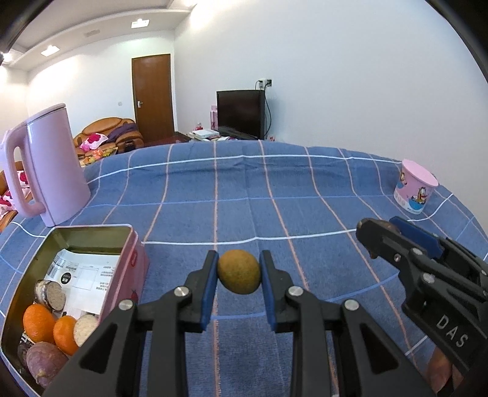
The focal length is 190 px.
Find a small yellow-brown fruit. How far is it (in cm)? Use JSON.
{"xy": [238, 271], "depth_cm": 10.0}
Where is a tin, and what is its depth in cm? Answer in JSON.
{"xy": [91, 232], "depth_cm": 16.7}
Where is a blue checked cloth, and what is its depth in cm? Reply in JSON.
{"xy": [244, 198], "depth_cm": 29.2}
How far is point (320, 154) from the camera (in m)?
0.333
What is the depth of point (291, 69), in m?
1.104
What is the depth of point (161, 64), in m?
2.877
